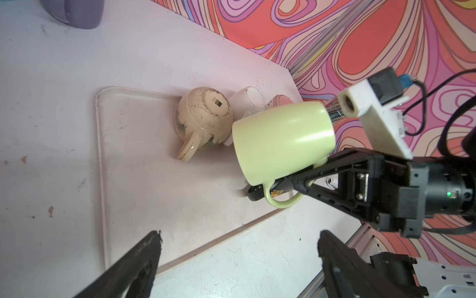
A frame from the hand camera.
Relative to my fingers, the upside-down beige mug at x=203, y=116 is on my left.
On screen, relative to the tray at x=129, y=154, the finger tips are lower.
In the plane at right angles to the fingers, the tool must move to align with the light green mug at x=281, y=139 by 4.7 cm right and 1.4 cm up.
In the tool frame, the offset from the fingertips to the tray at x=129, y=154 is 16.3 cm left, 3.5 cm down and 15.9 cm forward.
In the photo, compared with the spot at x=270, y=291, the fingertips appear higher.
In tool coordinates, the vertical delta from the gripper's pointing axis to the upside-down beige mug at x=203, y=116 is 1.0 cm up.
